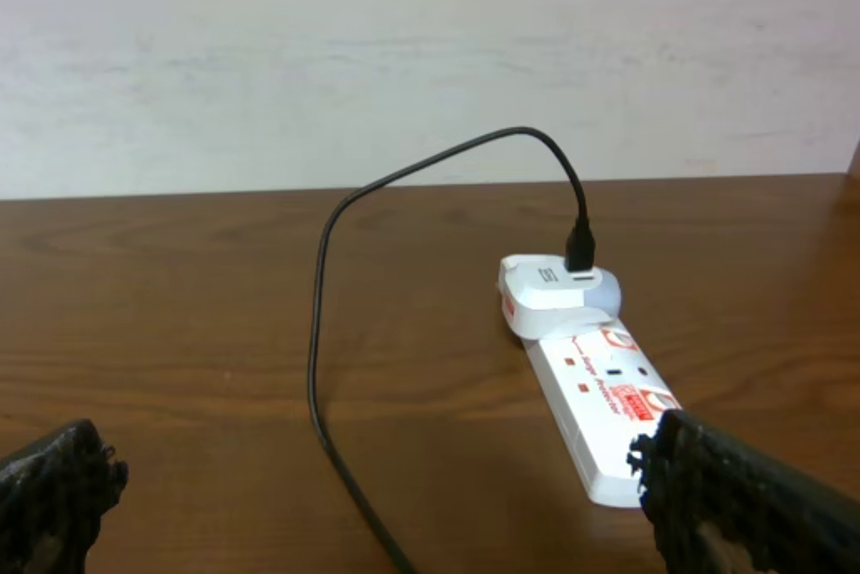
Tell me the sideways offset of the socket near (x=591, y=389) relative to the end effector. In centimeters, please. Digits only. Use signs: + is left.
-12.5
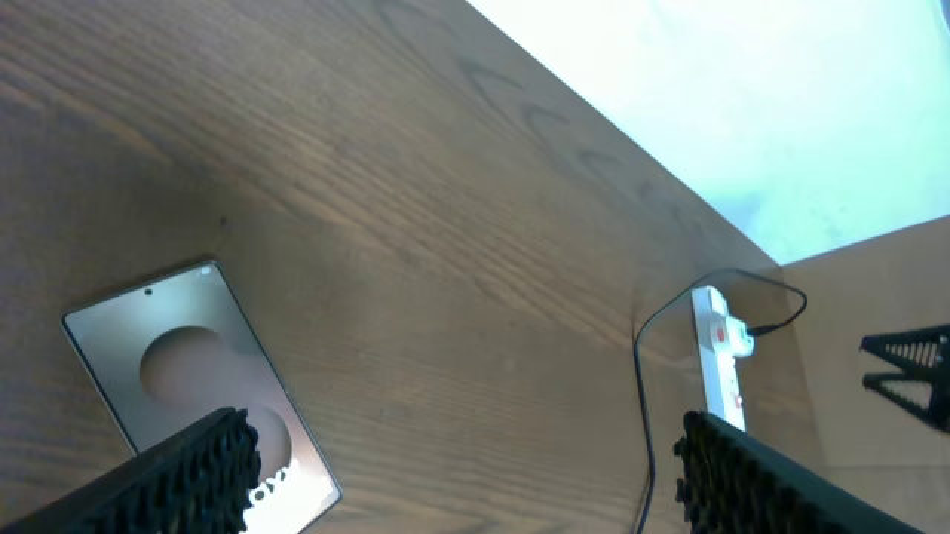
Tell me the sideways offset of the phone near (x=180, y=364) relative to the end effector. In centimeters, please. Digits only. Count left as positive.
16.0
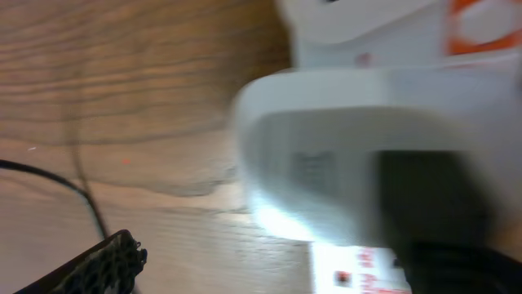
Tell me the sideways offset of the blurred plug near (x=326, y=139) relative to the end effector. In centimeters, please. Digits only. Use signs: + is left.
-1.6
